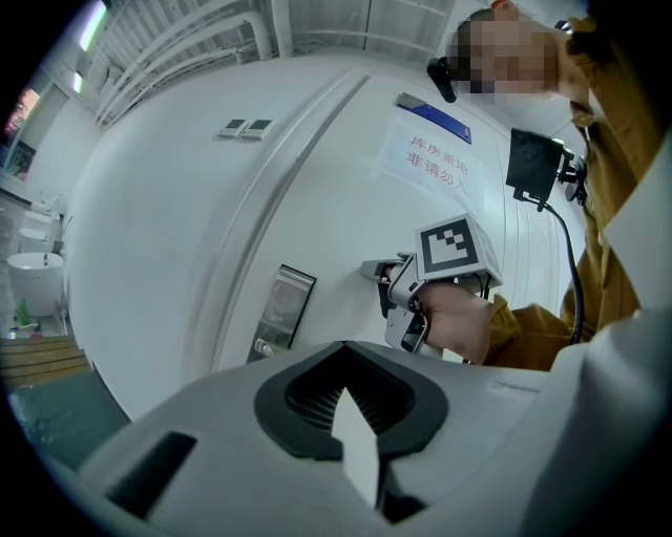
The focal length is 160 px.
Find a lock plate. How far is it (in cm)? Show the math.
Location: (281, 312)
Edge pixels: (262, 312), (299, 325)
Size in pixels = √((299 - 262)² + (325 - 312)²) = 39 px
Actual size ≈ 7.0 cm
Depth = focal length × actual size / size in pixels = 160 × 7.0 / 39 = 28.7 cm
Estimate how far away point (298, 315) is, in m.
0.273
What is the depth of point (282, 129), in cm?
35.5
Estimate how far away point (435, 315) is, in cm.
15.1
